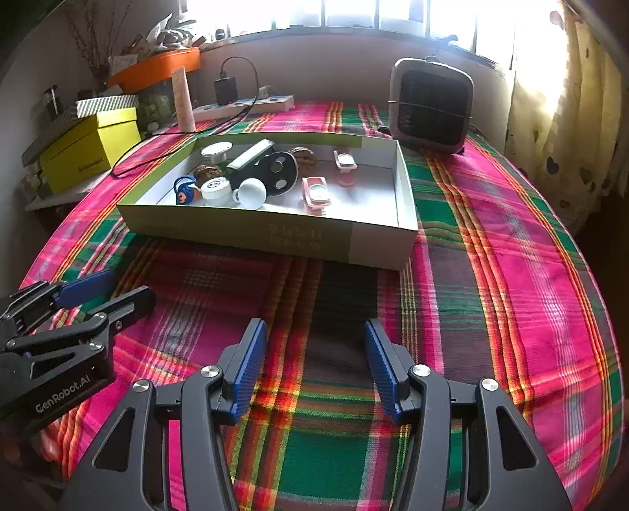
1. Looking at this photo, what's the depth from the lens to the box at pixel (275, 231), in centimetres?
About 14.4 centimetres from the camera.
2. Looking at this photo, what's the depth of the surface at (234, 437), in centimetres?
About 8.9 centimetres from the camera.
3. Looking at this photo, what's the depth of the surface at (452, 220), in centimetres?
About 18.7 centimetres from the camera.
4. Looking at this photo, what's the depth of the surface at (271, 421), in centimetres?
About 9.5 centimetres from the camera.
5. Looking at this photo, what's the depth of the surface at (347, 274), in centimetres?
About 15.2 centimetres from the camera.
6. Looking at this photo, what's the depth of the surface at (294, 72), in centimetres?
About 50.2 centimetres from the camera.
